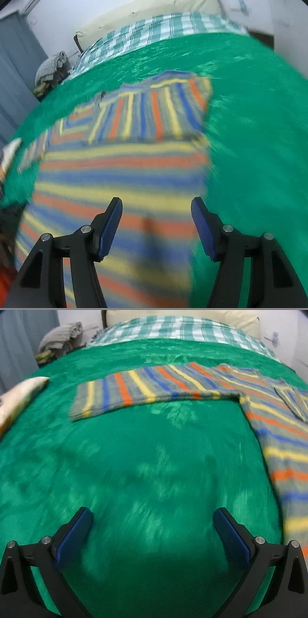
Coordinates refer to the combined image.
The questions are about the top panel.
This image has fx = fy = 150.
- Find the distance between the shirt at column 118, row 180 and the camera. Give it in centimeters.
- The camera sees the shirt at column 118, row 180 at a depth of 16.7 centimeters.
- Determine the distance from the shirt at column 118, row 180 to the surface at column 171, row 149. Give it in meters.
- Taking depth into account, the shirt at column 118, row 180 and the surface at column 171, row 149 are 0.072 meters apart.
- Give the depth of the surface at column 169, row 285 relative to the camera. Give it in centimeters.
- The distance from the camera to the surface at column 169, row 285 is 8.8 centimeters.
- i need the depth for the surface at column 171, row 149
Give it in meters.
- The distance from the camera to the surface at column 171, row 149 is 0.167 meters.
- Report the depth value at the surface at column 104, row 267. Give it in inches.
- The depth of the surface at column 104, row 267 is 4.3 inches.
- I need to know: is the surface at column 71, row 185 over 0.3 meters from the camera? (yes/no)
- No
